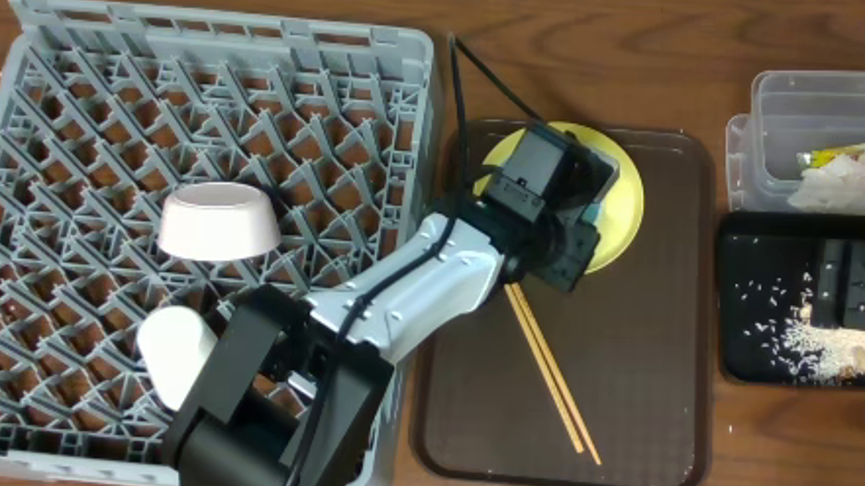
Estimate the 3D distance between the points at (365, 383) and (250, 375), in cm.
6.6
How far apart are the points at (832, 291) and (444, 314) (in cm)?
29.6
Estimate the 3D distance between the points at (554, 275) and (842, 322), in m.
0.26
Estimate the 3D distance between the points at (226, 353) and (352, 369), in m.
0.07
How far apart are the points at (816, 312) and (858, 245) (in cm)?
5.9
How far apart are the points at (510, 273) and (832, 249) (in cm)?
24.3
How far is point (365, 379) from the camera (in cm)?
47.3
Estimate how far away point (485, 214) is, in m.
0.66
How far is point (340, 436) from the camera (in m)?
0.47
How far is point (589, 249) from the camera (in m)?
0.81
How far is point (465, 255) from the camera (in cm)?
61.2
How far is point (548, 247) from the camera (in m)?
0.77
